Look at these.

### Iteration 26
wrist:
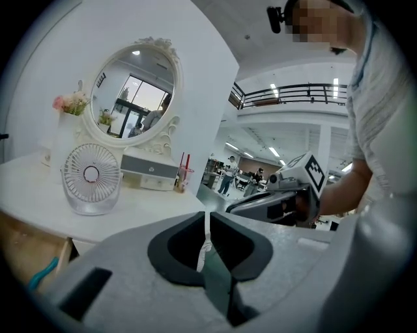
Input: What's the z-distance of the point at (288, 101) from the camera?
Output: 206.1 centimeters
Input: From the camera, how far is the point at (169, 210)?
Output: 35.5 centimeters
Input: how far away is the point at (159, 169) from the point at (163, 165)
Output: 2.2 centimeters

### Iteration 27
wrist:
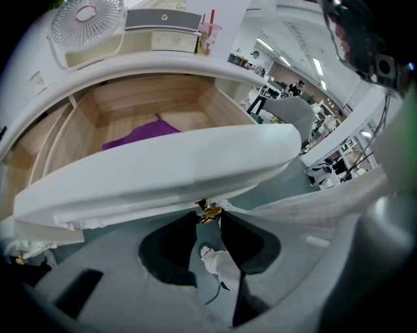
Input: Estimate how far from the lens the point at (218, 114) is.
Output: 22.2 centimeters
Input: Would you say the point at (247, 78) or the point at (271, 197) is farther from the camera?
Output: The point at (271, 197)
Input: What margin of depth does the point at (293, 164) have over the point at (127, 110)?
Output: 120.8 centimeters

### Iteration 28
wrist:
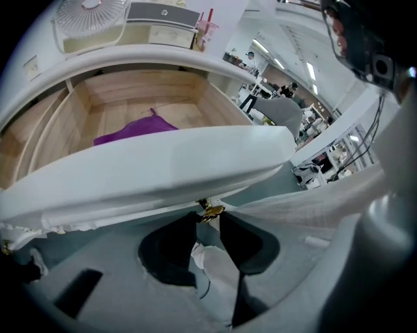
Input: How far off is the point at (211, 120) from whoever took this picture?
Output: 23.9 centimeters
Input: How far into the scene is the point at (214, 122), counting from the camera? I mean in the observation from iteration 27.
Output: 24.2 centimeters
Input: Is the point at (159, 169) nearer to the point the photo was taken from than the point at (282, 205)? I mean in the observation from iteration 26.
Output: No
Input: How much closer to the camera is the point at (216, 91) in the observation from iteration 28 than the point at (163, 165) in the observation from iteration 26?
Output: 19.8 centimeters
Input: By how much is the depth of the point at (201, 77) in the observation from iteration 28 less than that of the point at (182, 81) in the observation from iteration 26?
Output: 26.7 centimeters
